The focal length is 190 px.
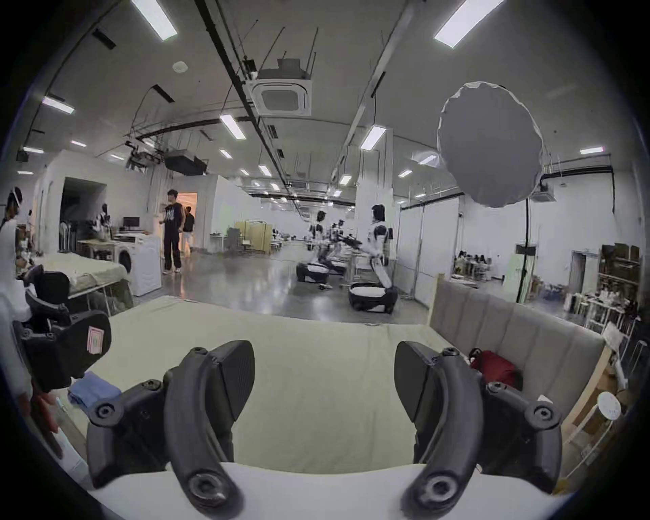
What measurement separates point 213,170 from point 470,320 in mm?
9734

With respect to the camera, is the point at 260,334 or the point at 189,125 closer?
the point at 260,334

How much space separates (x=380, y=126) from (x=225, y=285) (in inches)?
173.81

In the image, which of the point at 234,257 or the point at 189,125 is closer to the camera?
the point at 189,125

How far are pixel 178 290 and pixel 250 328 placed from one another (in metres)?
2.49

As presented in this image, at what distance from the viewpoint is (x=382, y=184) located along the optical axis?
5.92 meters

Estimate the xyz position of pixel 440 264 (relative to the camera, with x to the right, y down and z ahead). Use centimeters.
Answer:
(179.4, 6.6, 263.1)

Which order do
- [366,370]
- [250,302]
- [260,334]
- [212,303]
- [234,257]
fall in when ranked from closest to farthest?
[366,370]
[260,334]
[212,303]
[250,302]
[234,257]

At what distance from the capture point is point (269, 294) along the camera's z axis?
3.14 meters

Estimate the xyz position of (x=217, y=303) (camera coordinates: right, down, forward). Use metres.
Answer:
(-1.500, 0.599, 2.378)

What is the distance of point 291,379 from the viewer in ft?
2.03

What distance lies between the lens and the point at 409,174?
26.156 ft

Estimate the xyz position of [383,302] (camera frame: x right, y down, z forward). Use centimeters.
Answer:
(81.8, 60.1, 259.2)

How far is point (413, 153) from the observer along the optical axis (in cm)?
650.4

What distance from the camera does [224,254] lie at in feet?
21.32

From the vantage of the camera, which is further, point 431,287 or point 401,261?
point 401,261

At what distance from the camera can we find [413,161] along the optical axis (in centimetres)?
688.6

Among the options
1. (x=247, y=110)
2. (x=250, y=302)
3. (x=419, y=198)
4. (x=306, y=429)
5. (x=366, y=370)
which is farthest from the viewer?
(x=419, y=198)

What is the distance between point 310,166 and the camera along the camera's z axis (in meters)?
8.30

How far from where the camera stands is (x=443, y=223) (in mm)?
2622

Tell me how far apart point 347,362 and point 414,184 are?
10.05m

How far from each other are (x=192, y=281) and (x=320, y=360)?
3481 mm

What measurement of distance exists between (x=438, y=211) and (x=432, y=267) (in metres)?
0.95
